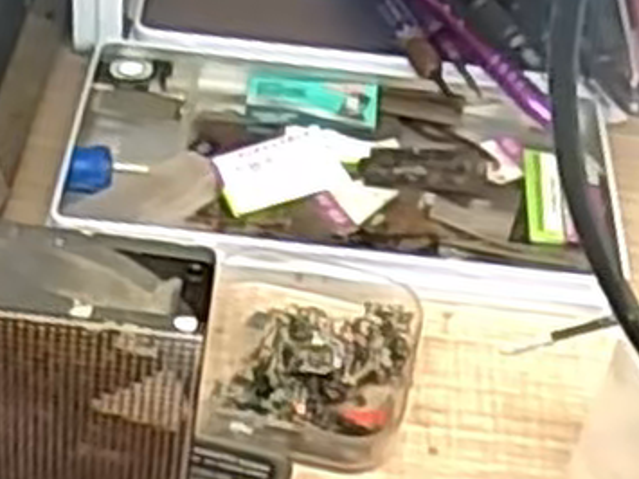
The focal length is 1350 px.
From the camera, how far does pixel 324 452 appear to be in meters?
0.366

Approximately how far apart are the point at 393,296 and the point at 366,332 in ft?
0.057

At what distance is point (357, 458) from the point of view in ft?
1.201

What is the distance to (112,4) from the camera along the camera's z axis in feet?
1.507

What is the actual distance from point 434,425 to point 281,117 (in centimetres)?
13.0

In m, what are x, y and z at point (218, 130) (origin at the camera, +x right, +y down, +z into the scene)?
(-0.034, -0.036, 0.451)

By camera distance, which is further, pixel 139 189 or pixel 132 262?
pixel 139 189

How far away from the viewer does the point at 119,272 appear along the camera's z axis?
28.9 cm

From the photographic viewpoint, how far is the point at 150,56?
1.541 ft

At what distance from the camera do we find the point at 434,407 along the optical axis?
0.384 meters

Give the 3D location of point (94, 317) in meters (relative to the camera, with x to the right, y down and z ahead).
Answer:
(-0.046, 0.016, 0.274)

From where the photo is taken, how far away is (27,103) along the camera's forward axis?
1.454ft

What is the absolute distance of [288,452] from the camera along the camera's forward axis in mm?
365

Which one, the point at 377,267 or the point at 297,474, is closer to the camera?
the point at 297,474

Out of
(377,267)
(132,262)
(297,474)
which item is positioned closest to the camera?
(132,262)

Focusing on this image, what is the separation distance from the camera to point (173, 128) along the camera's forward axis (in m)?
0.449

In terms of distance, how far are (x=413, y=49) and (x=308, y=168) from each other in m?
0.059

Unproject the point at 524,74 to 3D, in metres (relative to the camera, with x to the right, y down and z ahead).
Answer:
(0.071, -0.057, 0.465)

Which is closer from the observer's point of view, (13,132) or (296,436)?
(296,436)

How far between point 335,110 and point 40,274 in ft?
0.652

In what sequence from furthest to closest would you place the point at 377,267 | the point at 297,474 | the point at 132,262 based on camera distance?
the point at 377,267 > the point at 297,474 > the point at 132,262

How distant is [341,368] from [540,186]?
0.115m
